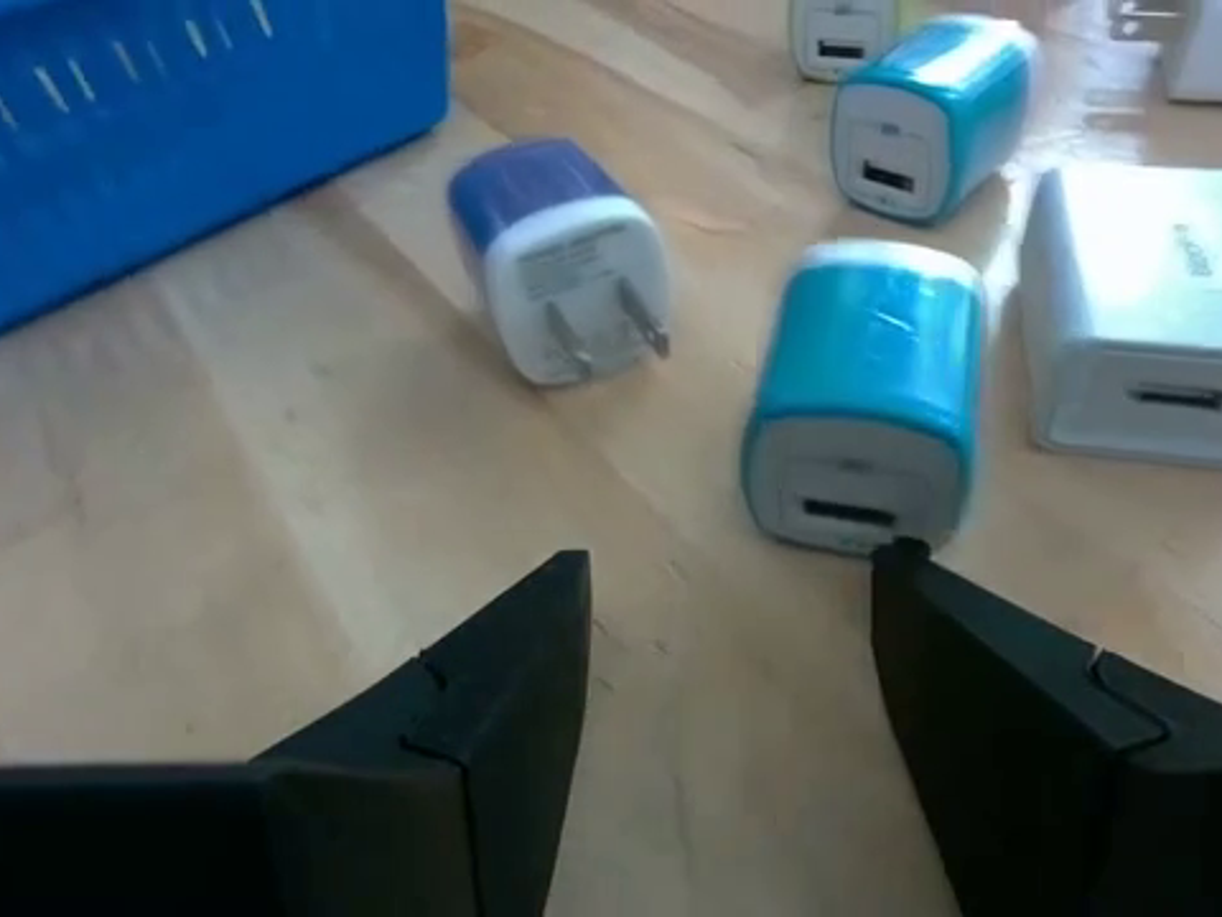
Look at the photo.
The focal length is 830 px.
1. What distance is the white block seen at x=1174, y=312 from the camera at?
It's about 114 millimeters away.
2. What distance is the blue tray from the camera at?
It's about 163 millimeters away.
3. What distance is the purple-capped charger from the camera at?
It's about 130 millimeters away.
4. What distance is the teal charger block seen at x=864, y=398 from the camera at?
It's about 99 millimeters away.
